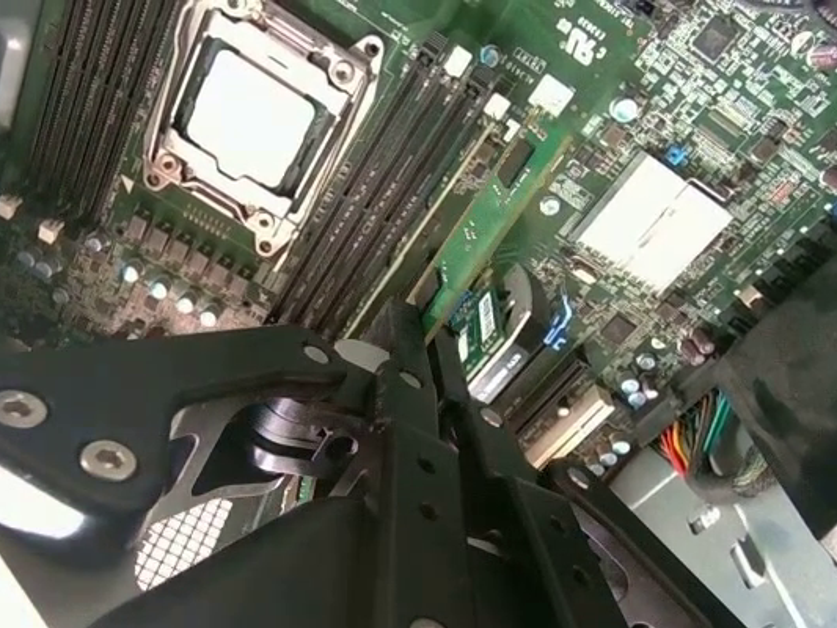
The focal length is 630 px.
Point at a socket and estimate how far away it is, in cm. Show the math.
Location: (247, 120)
Edges: (160, 93), (344, 155)
Apparent size = sqrt((344 - 160)^2 + (155 - 93)^2) = 194 px
Physical size ≈ 7.8 cm
Depth = focal length * physical size / apparent size = 630 * 7.8 / 194 = 25.3 cm
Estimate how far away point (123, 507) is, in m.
0.071
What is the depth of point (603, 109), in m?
0.235
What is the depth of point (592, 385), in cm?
29.5
